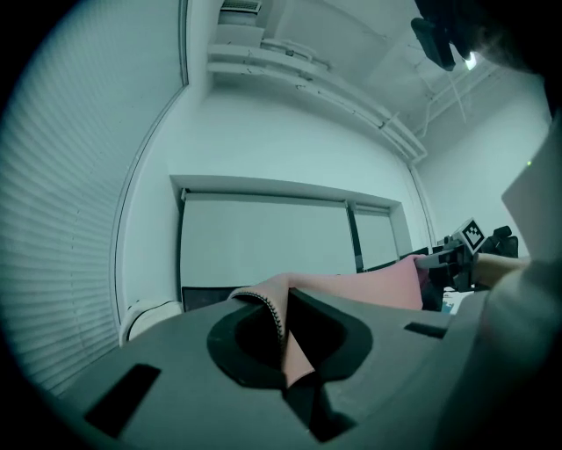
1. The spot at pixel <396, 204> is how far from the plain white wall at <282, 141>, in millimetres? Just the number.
1514
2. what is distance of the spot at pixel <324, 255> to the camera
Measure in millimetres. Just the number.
940
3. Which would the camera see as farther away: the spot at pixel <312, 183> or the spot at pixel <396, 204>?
spot at pixel <396, 204>
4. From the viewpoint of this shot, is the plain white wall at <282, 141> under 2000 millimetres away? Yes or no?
Yes
